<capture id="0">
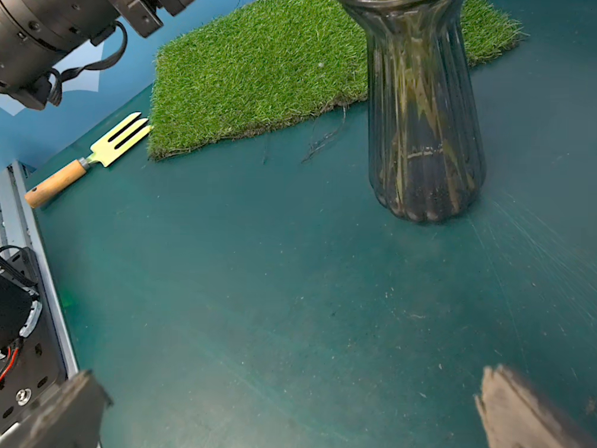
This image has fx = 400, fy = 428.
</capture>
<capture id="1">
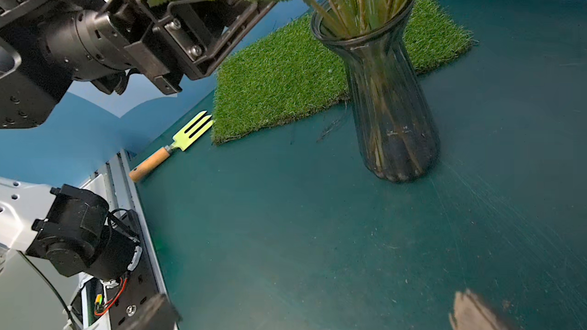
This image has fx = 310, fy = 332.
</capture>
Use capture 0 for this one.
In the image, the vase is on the right.
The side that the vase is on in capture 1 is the right.
